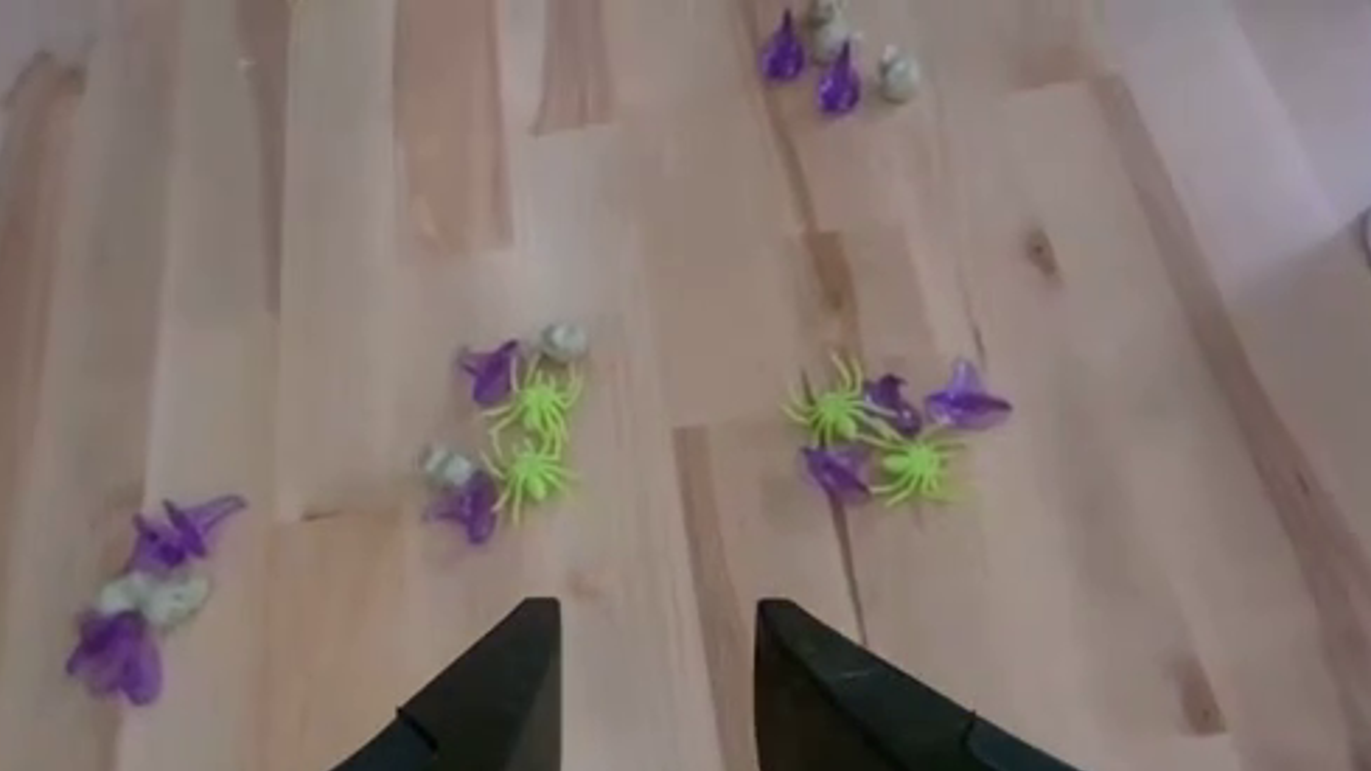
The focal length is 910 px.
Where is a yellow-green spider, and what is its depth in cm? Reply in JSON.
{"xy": [839, 419], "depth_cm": 27.7}
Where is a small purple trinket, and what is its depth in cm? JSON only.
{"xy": [783, 54], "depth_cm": 33.7}
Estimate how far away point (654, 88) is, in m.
0.340
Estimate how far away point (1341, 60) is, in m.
0.305
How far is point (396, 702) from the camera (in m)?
0.265
